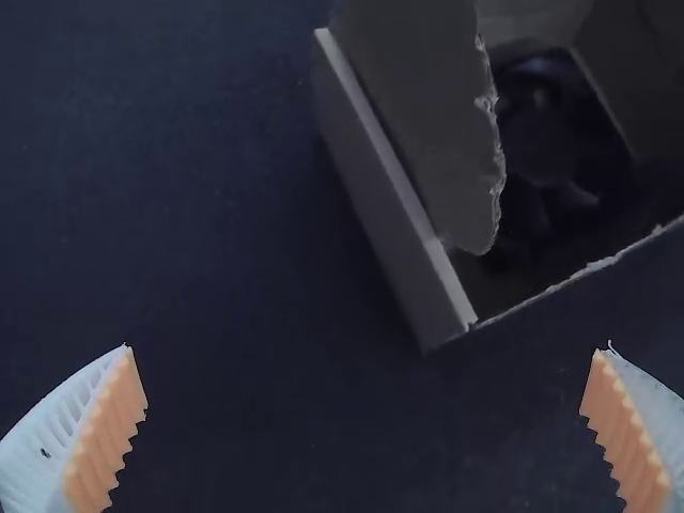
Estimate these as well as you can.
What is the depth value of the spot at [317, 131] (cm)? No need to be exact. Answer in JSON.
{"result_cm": 30}
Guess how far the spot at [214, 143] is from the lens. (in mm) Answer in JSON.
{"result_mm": 297}
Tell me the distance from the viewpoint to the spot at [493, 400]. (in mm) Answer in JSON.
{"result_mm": 280}
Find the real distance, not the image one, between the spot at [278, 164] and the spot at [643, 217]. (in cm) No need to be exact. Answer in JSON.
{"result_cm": 20}
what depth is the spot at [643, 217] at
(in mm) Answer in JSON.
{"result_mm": 299}
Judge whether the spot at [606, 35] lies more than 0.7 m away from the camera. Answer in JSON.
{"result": false}
